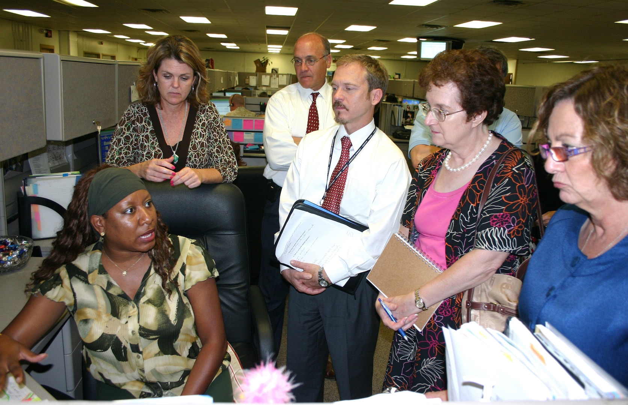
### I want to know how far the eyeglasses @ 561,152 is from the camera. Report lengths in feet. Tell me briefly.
3.2 ft or so.

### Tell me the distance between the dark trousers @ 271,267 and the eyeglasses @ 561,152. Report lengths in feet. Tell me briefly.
Close to 4.4 ft.

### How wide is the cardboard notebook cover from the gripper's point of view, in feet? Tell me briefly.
0.5 ft

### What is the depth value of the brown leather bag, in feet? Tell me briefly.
About 4.1 ft from the camera.

